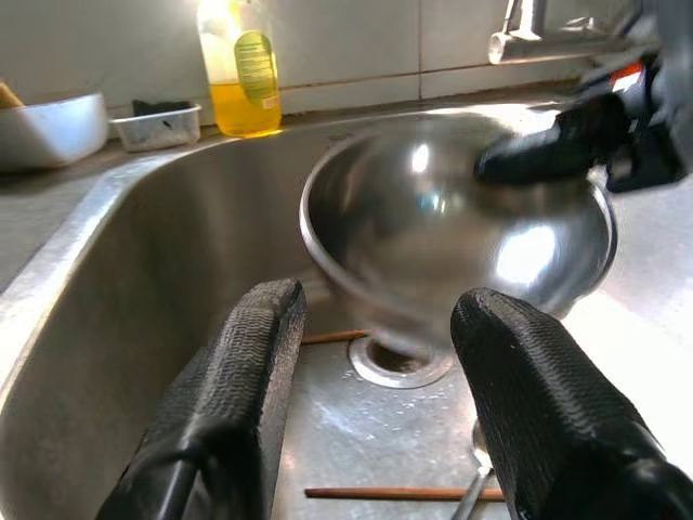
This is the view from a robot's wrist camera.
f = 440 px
> Compare the thin chopstick seen at (x=403, y=493) with point (x=553, y=226): which one is closer to the camera?
Point (x=553, y=226).
> Determine whether point (x=223, y=269) is located at a distance greater than 30cm from the camera.
Yes.
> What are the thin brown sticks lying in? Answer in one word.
Sink
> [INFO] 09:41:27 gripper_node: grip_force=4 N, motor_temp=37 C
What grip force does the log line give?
The log line gives a grip force of 4 N.
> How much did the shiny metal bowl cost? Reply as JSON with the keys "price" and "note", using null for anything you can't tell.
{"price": null, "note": "The photo doesn't show what the bowl cost."}
> am i right that point (x=231, y=222) is further from camera than point (x=543, y=244)
Yes.
> For this image, determine the depth of point (x=646, y=388). I need it in cm.
Approx. 35.0cm.
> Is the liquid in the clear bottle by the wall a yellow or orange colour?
Yes, it is yellow-orange.
